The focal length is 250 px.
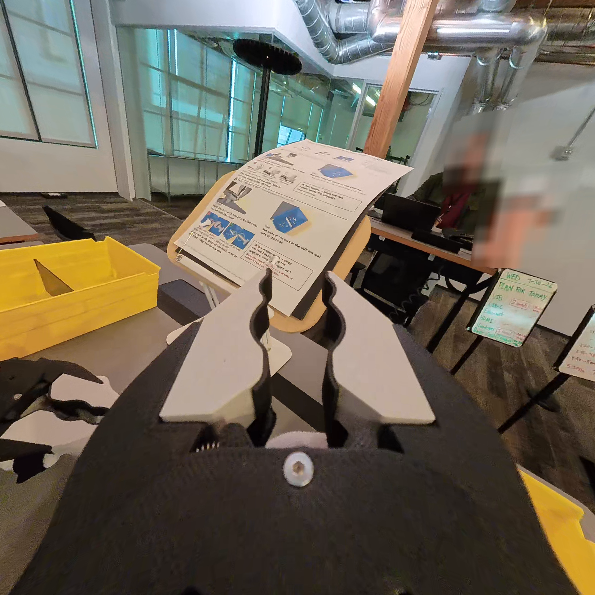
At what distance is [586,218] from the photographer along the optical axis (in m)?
3.024

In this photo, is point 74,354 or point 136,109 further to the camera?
point 136,109

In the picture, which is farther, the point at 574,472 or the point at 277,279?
the point at 574,472

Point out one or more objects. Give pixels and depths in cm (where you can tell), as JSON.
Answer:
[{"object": "stand", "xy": [359, 238], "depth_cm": 38.8}, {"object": "divider", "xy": [80, 289]}]

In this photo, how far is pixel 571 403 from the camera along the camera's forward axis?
7.668ft

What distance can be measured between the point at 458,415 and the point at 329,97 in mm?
4809

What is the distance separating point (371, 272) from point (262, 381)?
2.194 m

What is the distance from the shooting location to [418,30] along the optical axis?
1868 mm

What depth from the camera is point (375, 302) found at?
212.8 centimetres

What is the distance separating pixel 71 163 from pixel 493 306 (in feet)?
19.356

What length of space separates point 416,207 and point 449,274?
17.05 inches

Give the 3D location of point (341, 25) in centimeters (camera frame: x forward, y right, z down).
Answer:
(261.5, 46.3, -284.6)

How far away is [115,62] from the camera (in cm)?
374.3

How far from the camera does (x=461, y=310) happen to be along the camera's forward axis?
11.946ft

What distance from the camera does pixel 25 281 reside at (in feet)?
1.689

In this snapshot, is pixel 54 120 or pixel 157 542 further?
pixel 54 120

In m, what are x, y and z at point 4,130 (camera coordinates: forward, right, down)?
(3.432, -4.029, -2.295)

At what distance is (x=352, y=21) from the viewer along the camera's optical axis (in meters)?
2.533
